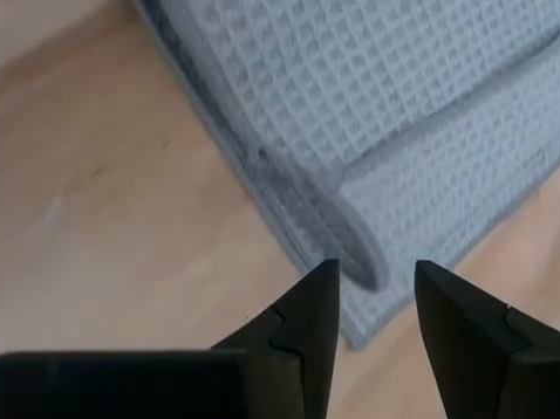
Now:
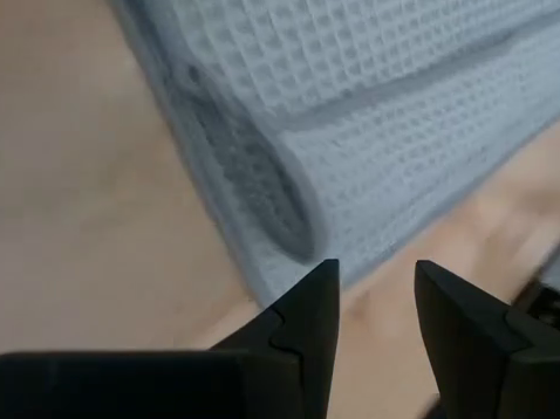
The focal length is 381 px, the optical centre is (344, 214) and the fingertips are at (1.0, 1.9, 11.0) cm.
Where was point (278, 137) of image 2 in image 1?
[335, 192]
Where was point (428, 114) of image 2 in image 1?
[476, 133]
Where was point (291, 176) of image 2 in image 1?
[350, 224]
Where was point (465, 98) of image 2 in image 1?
[514, 109]
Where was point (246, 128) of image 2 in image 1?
[308, 187]
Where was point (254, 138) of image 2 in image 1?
[316, 193]
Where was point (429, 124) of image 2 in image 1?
[478, 142]
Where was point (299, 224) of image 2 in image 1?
[363, 261]
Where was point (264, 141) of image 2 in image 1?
[324, 196]
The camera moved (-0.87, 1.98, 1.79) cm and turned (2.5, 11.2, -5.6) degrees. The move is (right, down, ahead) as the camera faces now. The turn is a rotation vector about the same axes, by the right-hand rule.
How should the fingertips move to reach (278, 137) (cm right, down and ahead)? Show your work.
Match in image 1: (335, 192)
Lens distortion: small
With the camera's turn undone = (335, 192) rotated by (-2.5, -11.2, 5.6) degrees = (261, 204)
Disparity in y = 204 - 137 = 67 px
Pixels from centre = 204 - 214 = -10 px
Depth = (focal length * move down - pixels from centre * move ahead) / disparity = (381 * 1.98 - (-10) * 1.79) / 67 = (754.38 - (-17.9)) / 67 = 772.28 / 67 = 11.5 cm
Right of the camera = (x - centre x) * depth / focal length = (278 - 344) * 11.5 / 381 = -2.0 cm
Down from the camera = (y - centre y) * depth / focal length = (137 - 214) * 11.5 / 381 = -2.3 cm
Offset = (right, down, depth) - fingertips = (-2.0, -2.3, 11.5) - (1.0, 1.9, 11.0) = (-3.0, -4.2, 0.5) cm
Between the fingers? no
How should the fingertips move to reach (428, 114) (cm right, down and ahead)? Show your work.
Match in image 1: (476, 133)
Lens distortion: small
With the camera's turn undone = (476, 133) rotated by (-2.5, -11.2, 5.6) degrees = (402, 163)
Disparity in y = 163 - 114 = 49 px
Pixels from centre = 163 - 214 = -51 px
Depth = (focal length * move down - pixels from centre * move ahead) / disparity = (381 * 1.98 - (-51) * 1.79) / 49 = (754.38 - (-91.29)) / 49 = 845.67 / 49 = 17.3 cm
Right of the camera = (x - centre x) * depth / focal length = (428 - 344) * 17.3 / 381 = 3.8 cm
Down from the camera = (y - centre y) * depth / focal length = (114 - 214) * 17.3 / 381 = -4.5 cm
Offset = (right, down, depth) - fingertips = (3.8, -4.5, 17.3) - (1.0, 1.9, 11.0) = (2.8, -6.4, 6.3) cm
Between the fingers? no
